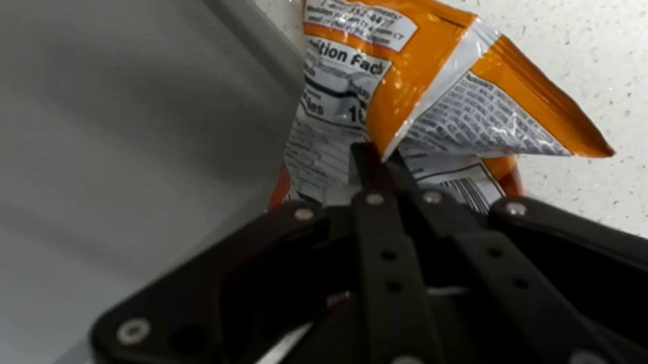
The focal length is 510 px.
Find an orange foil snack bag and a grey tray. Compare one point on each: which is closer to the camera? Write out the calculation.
Orange foil snack bag: at (425, 86), depth ≈ 15.3 cm
Grey tray: at (65, 91), depth ≈ 27.0 cm
Compare the depths: 15.3 < 27.0
Closer: orange foil snack bag
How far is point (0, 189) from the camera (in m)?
0.288
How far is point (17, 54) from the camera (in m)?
0.265
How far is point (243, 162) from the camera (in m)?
0.279
